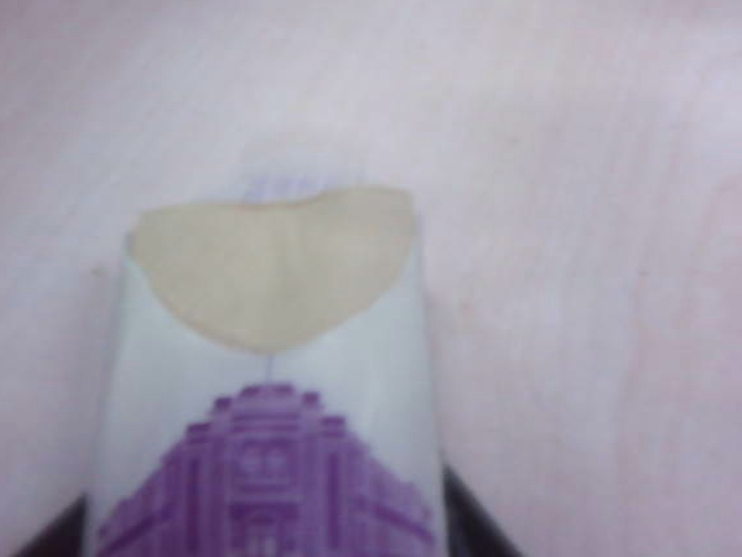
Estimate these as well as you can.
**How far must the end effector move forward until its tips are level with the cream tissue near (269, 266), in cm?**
1.7 cm

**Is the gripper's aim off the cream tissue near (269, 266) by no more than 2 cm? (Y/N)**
N

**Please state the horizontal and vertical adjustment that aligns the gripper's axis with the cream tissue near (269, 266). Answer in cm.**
0.2 cm to the left and 3.1 cm up

